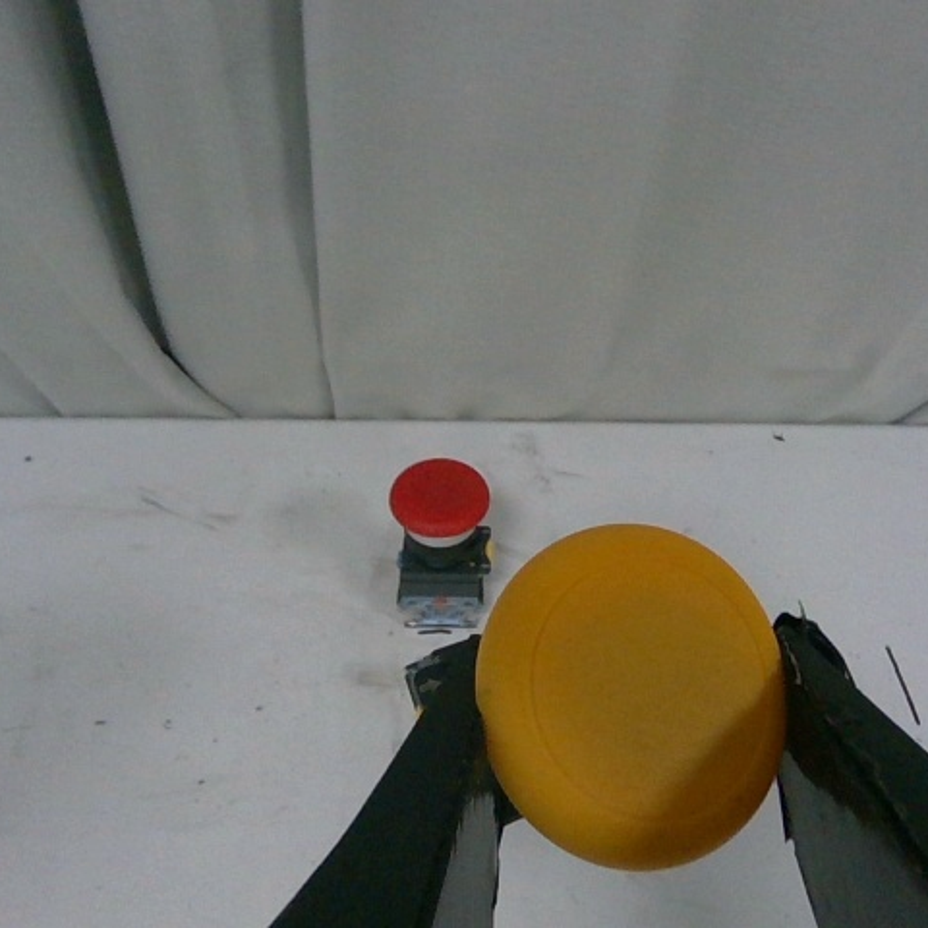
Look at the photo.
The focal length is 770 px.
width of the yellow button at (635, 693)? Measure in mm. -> 34
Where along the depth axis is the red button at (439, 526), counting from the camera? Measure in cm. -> 29
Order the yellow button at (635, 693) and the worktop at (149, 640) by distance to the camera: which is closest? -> yellow button
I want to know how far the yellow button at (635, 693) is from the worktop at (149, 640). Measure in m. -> 0.30
